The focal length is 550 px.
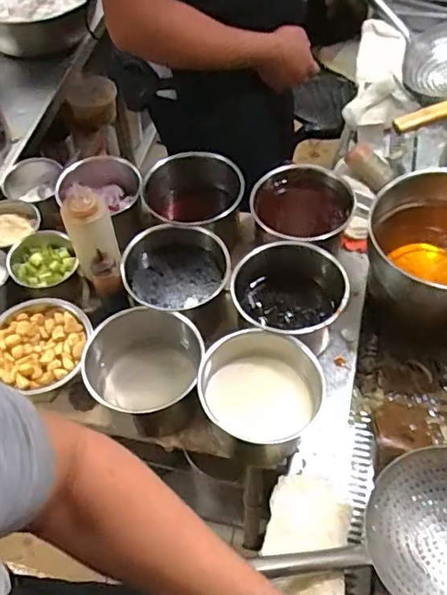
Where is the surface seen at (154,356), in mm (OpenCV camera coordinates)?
(-111, 97, 880)

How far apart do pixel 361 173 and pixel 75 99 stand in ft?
2.813

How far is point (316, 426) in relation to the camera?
82.1 centimetres

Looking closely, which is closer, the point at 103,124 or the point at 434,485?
the point at 434,485

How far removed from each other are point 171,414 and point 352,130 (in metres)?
0.684

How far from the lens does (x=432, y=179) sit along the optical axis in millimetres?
883

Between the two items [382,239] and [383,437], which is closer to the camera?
[383,437]

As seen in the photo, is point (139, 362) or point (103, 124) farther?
point (103, 124)

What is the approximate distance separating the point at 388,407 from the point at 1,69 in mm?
1090

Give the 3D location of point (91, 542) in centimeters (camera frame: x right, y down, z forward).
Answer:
(-10.3, 19.2, 41.4)

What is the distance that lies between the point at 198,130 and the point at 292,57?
245 mm

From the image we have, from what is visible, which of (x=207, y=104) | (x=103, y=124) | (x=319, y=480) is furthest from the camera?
(x=103, y=124)

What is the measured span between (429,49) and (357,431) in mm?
935

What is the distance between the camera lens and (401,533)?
0.759 metres

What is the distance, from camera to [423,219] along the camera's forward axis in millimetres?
915

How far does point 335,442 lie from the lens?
0.830m

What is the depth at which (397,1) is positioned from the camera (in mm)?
1360

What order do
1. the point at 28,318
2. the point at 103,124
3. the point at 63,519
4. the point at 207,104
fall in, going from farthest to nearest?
1. the point at 103,124
2. the point at 207,104
3. the point at 28,318
4. the point at 63,519

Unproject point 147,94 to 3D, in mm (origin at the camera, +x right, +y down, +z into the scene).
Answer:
(-146, -385, 1079)

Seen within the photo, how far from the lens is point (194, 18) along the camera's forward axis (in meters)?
0.909

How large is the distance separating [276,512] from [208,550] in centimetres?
34.3

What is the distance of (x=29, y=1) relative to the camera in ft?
4.072

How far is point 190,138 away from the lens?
1206mm
